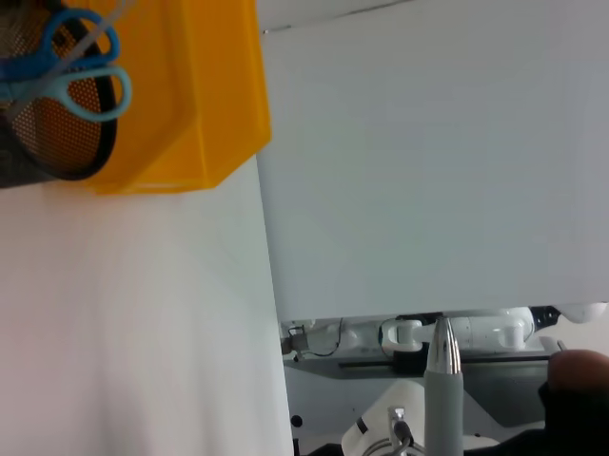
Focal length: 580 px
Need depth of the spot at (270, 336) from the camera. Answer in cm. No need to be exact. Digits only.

77

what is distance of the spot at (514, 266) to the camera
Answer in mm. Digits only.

727

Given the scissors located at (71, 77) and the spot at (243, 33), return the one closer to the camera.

scissors located at (71, 77)

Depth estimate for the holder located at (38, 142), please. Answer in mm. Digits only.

280

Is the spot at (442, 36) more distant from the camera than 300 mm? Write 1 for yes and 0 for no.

1

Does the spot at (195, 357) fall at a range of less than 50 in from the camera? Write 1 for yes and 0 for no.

1

